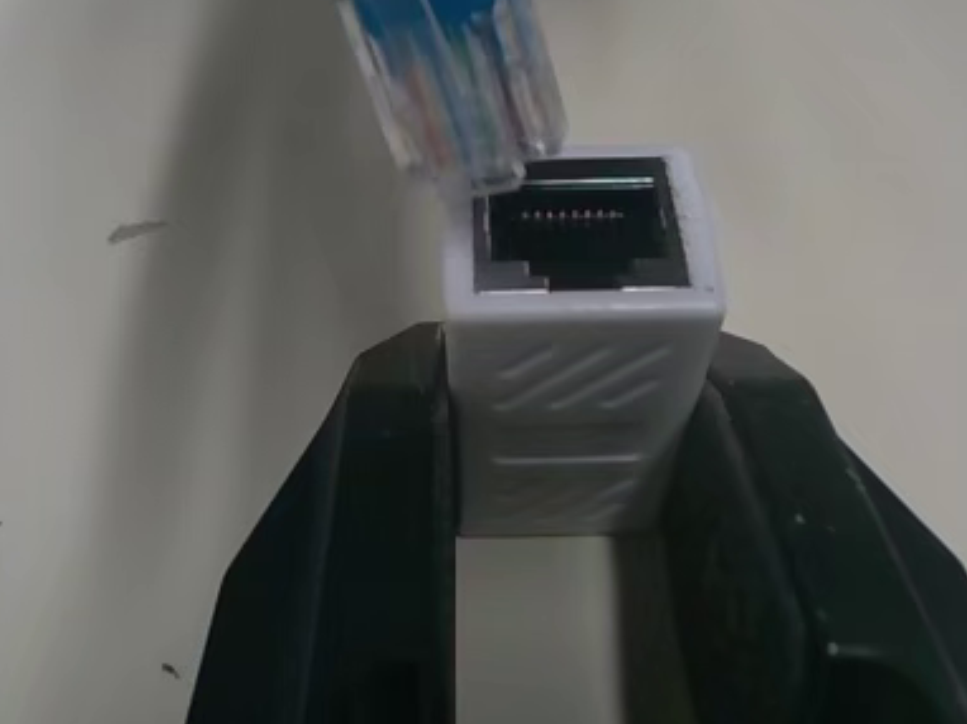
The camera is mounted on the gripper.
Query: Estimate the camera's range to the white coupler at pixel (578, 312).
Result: Approximately 7.3 cm.
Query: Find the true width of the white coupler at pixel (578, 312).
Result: Maybe 2.0 cm.
